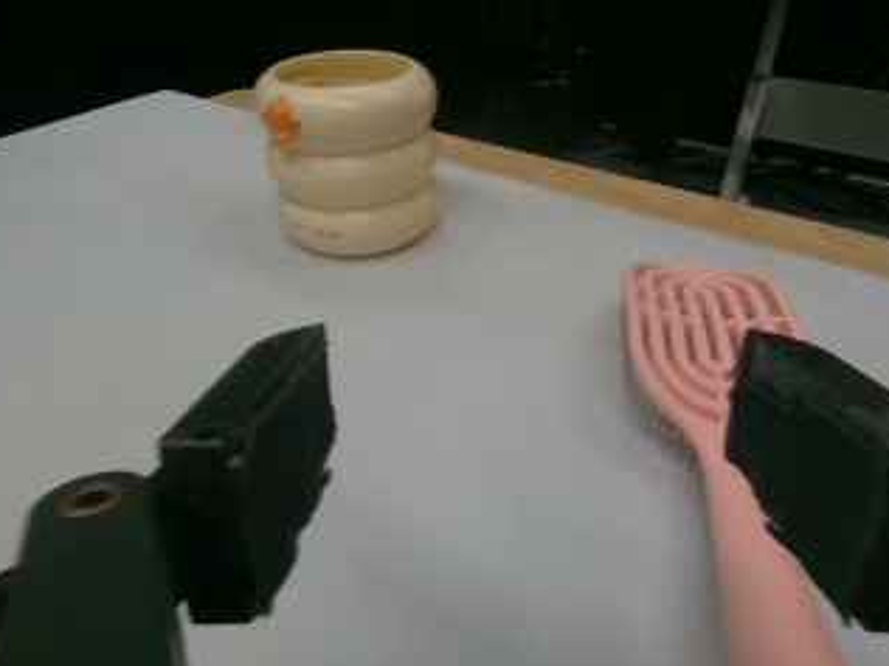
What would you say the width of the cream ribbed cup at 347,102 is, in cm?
9.5
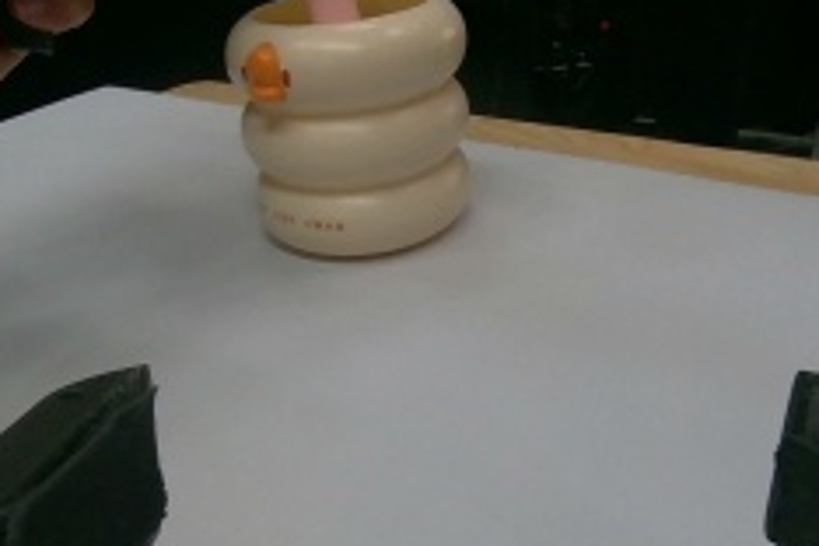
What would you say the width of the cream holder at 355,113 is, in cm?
9.6
